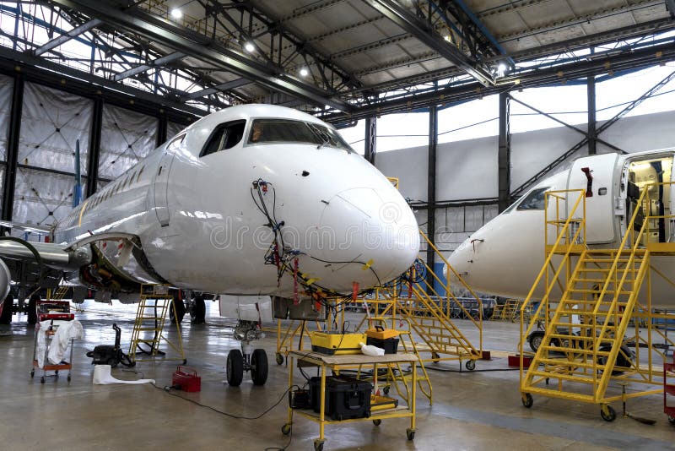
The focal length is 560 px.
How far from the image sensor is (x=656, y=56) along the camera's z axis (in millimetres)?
20422

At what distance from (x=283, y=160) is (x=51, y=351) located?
5.25 meters

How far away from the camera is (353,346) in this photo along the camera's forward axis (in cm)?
606

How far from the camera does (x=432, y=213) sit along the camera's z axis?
32.5m

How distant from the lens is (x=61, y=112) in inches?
1144

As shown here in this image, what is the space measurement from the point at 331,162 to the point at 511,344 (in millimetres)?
13328

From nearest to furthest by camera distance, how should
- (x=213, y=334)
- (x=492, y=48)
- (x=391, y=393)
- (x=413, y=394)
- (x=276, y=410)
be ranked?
(x=413, y=394) → (x=276, y=410) → (x=391, y=393) → (x=213, y=334) → (x=492, y=48)

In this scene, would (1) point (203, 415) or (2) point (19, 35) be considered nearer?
(1) point (203, 415)

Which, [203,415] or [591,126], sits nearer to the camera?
[203,415]

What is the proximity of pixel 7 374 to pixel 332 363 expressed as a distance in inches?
270

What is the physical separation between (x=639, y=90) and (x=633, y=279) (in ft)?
69.0

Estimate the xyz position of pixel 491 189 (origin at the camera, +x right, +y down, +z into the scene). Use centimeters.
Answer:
(839, -195, 3025)

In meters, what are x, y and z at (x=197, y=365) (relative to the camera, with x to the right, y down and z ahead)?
(-2.85, 2.83, 11.25)

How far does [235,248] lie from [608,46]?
2364cm

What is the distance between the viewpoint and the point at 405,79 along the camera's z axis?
2645cm

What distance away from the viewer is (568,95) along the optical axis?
2805 centimetres

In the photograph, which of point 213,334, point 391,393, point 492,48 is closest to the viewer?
point 391,393

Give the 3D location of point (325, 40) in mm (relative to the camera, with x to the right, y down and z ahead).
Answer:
(-543, -8188, 24672)

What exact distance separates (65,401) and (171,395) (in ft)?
4.53

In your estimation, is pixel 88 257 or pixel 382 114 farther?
pixel 382 114

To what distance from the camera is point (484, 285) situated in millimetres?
10938

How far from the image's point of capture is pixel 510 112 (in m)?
29.7

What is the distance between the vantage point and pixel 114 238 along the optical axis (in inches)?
351
